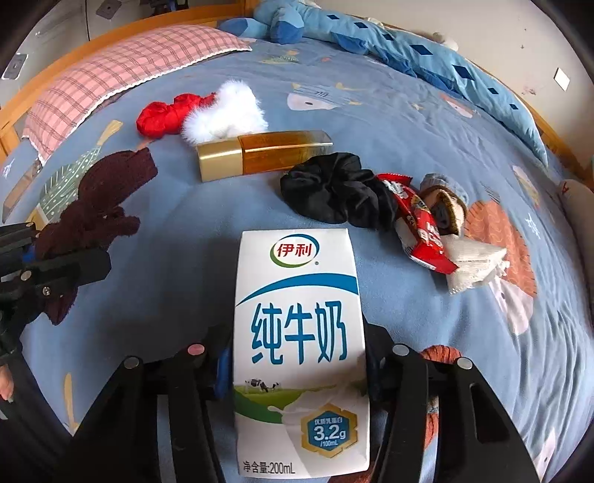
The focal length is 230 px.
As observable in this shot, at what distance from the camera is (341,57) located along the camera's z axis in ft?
1.816

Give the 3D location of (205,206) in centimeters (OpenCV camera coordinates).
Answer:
(-6.9, -3.3, 16.4)

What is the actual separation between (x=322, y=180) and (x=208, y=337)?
0.125m

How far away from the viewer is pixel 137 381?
0.054 m

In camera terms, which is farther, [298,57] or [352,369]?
[298,57]

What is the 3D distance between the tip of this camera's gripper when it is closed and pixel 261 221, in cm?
6.8

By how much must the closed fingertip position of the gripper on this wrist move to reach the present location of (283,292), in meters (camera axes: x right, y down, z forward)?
(-0.006, -0.019, -0.037)

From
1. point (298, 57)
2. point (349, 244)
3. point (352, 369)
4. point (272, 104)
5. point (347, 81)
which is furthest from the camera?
point (298, 57)

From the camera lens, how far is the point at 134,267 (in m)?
0.133

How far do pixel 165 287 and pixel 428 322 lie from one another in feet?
0.572

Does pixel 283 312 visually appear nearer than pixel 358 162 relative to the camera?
Yes

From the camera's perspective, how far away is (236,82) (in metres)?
0.209

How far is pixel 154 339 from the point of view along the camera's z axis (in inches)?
4.34

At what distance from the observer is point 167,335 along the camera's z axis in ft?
0.371

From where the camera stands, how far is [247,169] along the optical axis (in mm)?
180

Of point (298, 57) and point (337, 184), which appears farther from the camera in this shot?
point (298, 57)

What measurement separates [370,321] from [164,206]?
17.5 centimetres

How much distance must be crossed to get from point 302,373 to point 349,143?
23.2 cm

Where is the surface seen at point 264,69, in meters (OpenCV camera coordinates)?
(-0.071, -0.406, 0.393)

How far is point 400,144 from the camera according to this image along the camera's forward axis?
250 millimetres

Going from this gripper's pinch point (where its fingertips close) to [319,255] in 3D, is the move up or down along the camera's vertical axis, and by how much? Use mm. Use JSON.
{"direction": "up", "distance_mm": 34}

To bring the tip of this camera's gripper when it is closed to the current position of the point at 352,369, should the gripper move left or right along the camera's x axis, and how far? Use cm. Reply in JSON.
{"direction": "right", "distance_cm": 2.0}

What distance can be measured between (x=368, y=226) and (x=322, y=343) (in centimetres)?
10.3

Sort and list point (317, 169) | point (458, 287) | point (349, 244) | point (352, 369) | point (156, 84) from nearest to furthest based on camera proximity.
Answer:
point (352, 369)
point (349, 244)
point (458, 287)
point (317, 169)
point (156, 84)

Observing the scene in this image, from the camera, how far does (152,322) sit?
0.379 ft

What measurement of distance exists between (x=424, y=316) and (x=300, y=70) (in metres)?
0.552

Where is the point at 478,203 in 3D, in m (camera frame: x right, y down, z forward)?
(0.225, -0.057, 0.210)
